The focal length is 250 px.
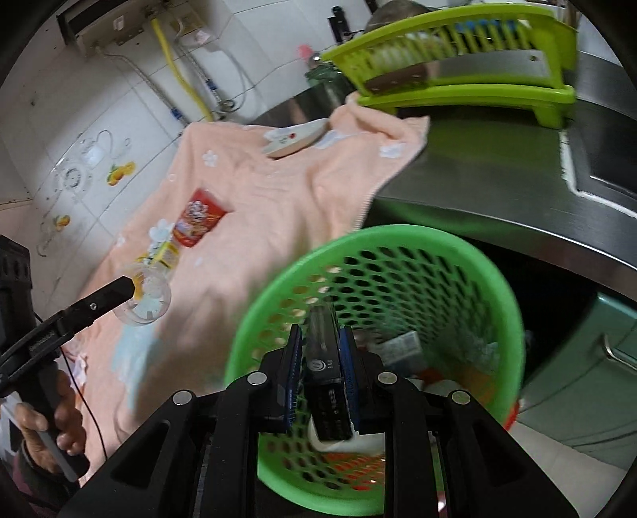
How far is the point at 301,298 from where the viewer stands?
30.5 centimetres

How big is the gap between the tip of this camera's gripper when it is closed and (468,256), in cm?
14.4

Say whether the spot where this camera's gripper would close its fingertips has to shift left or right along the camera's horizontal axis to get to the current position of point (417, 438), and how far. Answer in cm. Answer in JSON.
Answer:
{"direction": "right", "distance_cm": 2.6}

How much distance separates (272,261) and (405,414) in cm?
23.8

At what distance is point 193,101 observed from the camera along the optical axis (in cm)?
53.5

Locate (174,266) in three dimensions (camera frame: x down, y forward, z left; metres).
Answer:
(-0.009, 0.412, 0.274)

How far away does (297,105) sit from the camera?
0.586 metres

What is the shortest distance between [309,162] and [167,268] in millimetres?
325

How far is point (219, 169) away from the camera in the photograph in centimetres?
55.6

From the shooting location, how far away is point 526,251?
0.145 m

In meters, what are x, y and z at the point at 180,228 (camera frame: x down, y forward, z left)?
(-0.081, 0.401, 0.256)

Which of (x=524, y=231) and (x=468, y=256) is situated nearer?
(x=524, y=231)

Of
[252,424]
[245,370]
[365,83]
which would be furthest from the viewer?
[365,83]

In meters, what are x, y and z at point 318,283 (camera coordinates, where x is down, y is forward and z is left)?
(0.016, 0.305, -0.001)

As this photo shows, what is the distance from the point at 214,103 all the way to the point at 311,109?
0.304 metres

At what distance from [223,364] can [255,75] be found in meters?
0.799

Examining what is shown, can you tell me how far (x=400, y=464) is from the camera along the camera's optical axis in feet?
0.142

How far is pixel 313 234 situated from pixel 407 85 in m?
0.276

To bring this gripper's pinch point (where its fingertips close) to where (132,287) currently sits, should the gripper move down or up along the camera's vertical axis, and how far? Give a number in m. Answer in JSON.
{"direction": "up", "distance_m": 0.024}

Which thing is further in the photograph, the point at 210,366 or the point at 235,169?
the point at 235,169

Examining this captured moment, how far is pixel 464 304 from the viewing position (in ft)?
0.700

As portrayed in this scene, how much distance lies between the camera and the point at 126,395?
9.49 inches

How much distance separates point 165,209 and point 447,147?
0.683 metres

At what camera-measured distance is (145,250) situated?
570 millimetres

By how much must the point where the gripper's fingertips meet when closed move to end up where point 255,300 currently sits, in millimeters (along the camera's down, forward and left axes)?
(-2, 149, 73)

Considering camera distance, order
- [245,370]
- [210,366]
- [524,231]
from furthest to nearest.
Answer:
[210,366] → [245,370] → [524,231]

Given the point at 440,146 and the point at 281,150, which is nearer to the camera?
the point at 440,146
